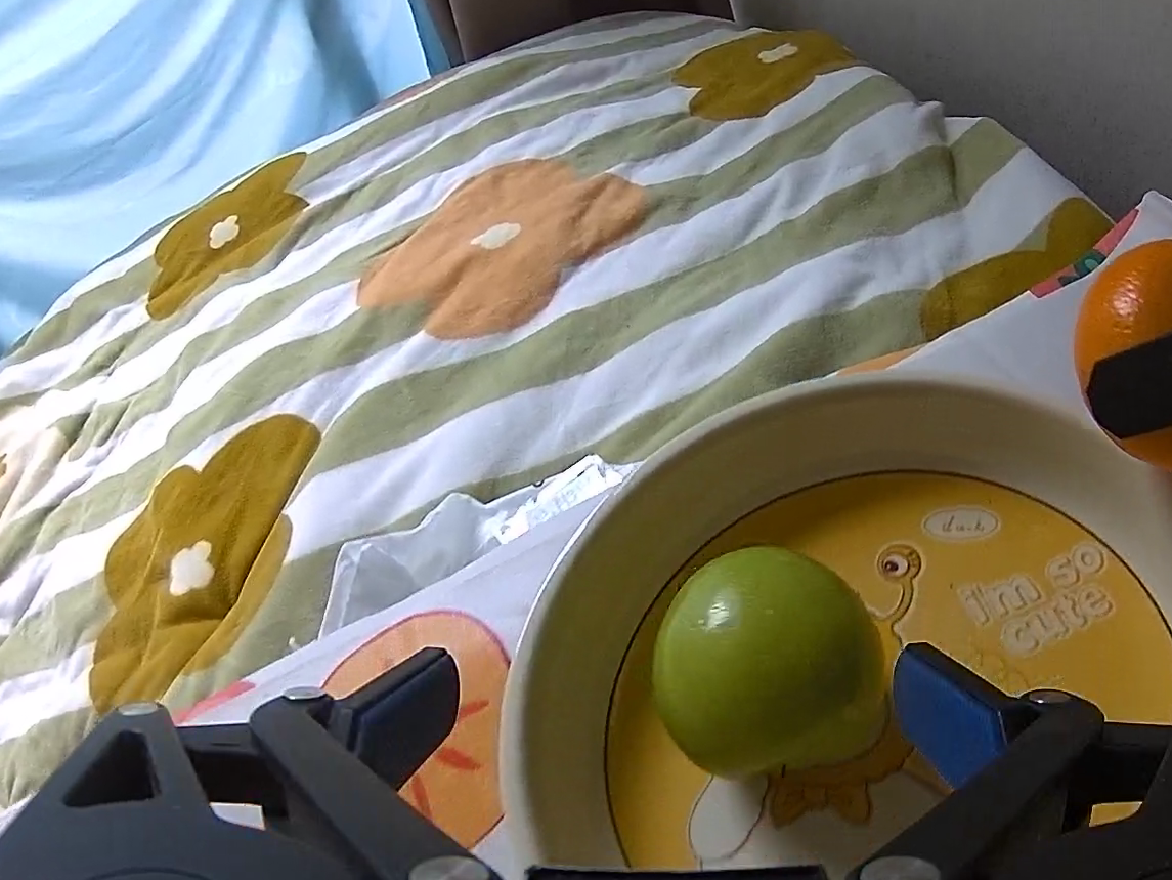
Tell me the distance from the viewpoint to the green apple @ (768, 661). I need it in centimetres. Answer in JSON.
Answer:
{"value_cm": 15.3}
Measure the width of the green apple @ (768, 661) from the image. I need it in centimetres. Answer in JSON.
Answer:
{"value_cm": 5.2}
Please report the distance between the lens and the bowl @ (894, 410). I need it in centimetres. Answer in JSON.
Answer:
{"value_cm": 22.5}
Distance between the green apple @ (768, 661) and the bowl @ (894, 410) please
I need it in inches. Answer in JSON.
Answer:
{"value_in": 4.1}
